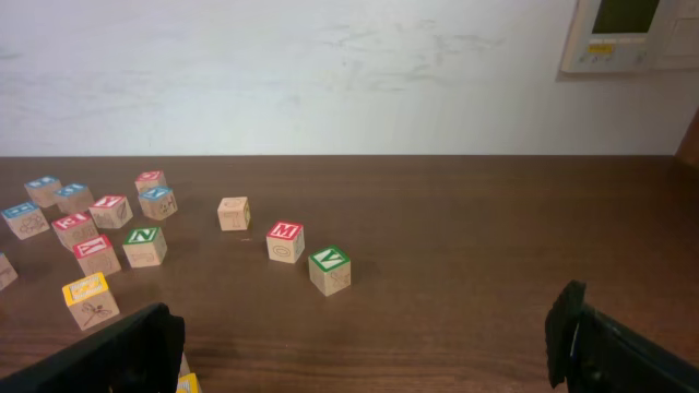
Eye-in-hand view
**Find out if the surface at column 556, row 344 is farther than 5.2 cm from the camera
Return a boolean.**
True

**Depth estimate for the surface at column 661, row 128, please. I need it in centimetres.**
60.0 cm

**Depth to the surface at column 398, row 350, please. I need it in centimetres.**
28.2 cm

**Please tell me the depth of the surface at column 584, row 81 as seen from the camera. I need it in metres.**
0.564 m

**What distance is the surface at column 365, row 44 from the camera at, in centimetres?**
54.3 cm

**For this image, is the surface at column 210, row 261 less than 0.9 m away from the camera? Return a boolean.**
True

